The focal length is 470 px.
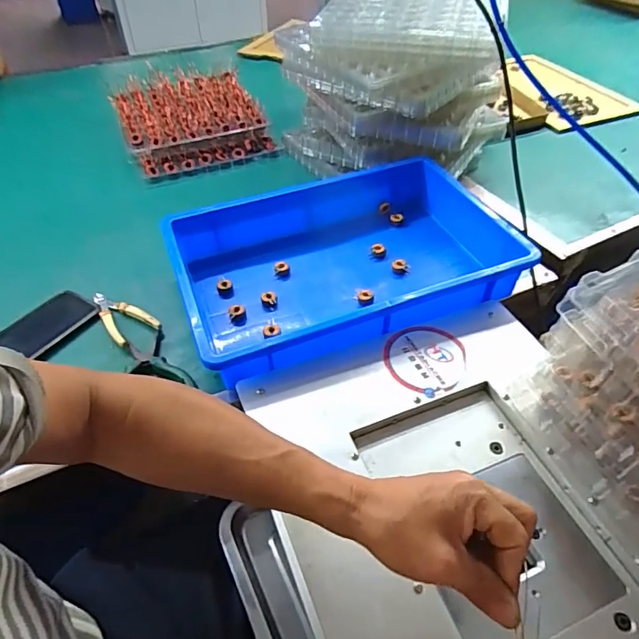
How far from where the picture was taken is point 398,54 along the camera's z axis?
2.352 feet

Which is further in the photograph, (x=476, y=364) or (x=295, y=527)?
(x=476, y=364)

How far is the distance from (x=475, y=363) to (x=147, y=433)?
1.192ft

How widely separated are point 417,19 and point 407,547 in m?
0.737

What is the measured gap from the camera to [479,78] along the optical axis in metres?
0.809

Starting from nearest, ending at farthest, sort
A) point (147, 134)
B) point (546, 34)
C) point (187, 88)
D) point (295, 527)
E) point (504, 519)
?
point (504, 519) → point (295, 527) → point (147, 134) → point (187, 88) → point (546, 34)

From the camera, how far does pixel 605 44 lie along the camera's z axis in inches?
52.45

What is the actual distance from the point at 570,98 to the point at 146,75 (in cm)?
95.1

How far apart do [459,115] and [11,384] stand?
2.656 ft

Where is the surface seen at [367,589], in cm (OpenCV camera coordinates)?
(3.9, 21.9, 38.6)

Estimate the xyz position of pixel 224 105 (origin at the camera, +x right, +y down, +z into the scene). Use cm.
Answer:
(-19.5, -43.8, 97.1)

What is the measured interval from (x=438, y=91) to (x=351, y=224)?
0.783ft

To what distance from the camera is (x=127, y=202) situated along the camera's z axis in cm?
84.8

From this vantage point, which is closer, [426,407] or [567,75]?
[426,407]

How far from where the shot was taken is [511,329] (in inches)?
22.52

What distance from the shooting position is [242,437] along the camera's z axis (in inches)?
14.21

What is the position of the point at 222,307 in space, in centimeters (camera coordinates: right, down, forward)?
(-13.5, -1.7, 66.0)

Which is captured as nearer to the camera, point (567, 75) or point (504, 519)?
point (504, 519)

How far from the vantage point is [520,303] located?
697 mm

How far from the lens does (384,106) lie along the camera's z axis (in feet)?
2.466

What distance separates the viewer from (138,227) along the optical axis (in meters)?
0.776

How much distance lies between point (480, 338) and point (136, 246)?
521 millimetres

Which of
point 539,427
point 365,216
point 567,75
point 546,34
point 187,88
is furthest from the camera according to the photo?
point 546,34
